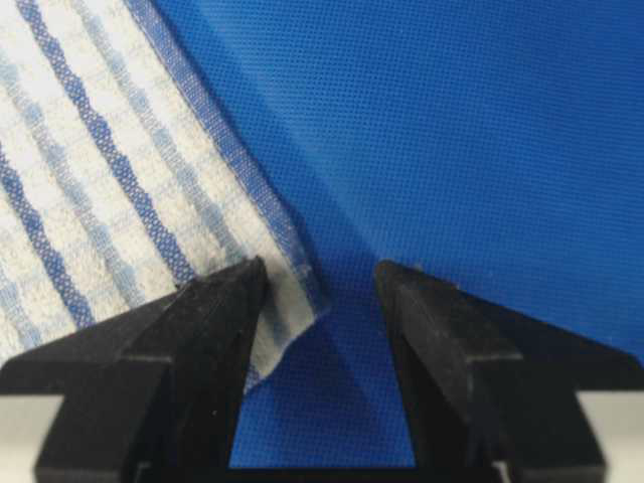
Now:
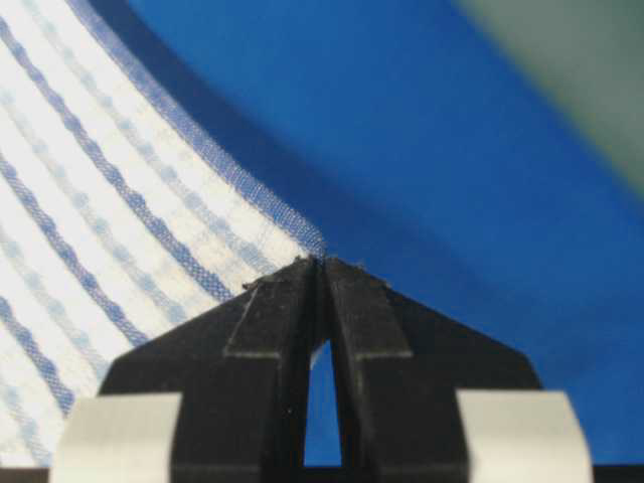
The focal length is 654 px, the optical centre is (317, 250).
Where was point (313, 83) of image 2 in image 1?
out of view
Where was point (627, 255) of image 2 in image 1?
out of view
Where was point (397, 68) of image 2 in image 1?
out of view
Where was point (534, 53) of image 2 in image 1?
out of view
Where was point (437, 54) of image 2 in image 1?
out of view
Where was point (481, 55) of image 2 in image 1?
out of view
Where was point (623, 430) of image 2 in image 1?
out of view
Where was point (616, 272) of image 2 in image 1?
out of view
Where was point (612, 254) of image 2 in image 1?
out of view
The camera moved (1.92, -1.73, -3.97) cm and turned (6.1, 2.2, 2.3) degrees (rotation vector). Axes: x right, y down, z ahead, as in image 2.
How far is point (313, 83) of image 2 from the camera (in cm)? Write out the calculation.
Match in image 1: out of view, so can't triangulate
Depth by eye: about 24.7 cm
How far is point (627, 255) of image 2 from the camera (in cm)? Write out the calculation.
Match in image 1: out of view, so can't triangulate
Depth by eye: about 22.8 cm
